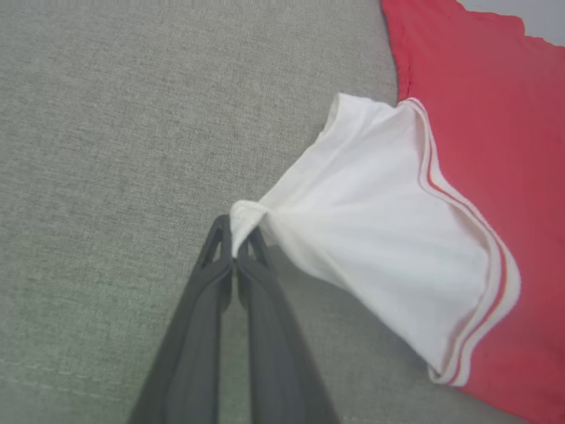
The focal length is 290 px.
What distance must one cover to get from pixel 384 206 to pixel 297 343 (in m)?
0.112

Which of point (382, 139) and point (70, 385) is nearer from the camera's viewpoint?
point (70, 385)

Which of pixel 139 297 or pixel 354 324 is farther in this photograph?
pixel 354 324

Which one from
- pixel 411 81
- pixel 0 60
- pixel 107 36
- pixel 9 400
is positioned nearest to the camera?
pixel 9 400

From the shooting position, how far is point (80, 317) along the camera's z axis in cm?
10.4

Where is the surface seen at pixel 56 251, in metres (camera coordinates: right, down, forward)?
(-0.095, 0.017, 0.109)

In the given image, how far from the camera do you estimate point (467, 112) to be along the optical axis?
217mm

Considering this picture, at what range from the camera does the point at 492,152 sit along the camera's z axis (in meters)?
0.206

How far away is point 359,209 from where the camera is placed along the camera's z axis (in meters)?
0.153

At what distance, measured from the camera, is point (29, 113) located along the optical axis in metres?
0.124

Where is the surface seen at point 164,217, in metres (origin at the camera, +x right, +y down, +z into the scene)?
(-0.055, 0.003, 0.127)

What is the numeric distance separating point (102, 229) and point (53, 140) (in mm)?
53

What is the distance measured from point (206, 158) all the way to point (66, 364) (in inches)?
4.16

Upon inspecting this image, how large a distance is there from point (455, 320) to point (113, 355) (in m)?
0.155

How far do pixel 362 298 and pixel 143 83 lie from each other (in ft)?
0.526

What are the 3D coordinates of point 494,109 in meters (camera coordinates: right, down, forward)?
(0.155, -0.075, 0.224)

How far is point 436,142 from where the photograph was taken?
19.8cm

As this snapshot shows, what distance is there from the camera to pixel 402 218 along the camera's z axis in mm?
159

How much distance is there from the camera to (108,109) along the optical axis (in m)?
0.138

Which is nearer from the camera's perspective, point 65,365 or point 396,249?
point 65,365

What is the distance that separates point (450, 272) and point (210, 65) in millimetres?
175

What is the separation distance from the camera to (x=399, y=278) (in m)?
0.144

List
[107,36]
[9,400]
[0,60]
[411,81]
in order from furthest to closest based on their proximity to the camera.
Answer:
[411,81] > [107,36] > [0,60] > [9,400]
